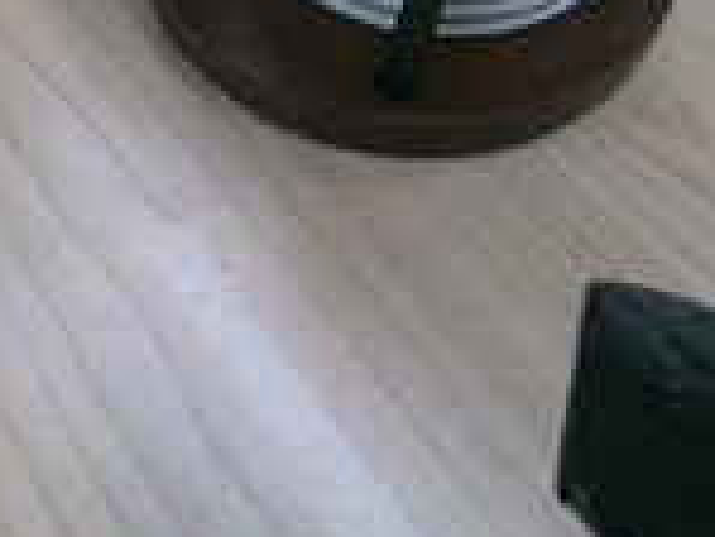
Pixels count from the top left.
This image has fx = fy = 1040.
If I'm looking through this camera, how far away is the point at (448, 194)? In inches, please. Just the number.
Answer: 7.9
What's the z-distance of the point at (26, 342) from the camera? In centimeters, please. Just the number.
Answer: 17.1
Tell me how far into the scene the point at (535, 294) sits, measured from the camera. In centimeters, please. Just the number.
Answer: 19.2
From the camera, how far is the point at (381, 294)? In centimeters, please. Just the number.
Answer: 18.7
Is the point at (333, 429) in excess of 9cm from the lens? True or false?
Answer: true
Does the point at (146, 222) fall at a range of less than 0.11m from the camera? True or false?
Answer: false
